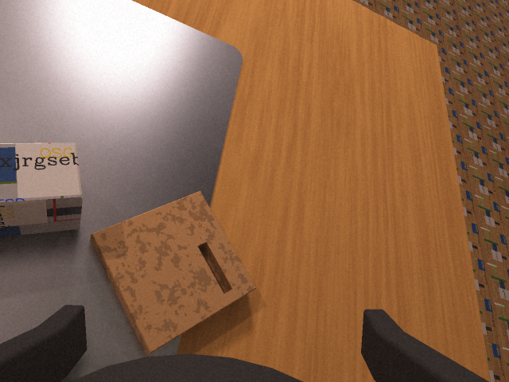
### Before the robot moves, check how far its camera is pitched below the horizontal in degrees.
About 54°.

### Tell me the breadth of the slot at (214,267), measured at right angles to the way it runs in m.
About 0.005 m.

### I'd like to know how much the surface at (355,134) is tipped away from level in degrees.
About 0°.

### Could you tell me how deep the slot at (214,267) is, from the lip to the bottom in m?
About 0.008 m.

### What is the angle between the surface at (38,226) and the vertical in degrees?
About 0°.

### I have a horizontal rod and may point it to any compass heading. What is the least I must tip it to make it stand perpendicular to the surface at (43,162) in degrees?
About 90°.

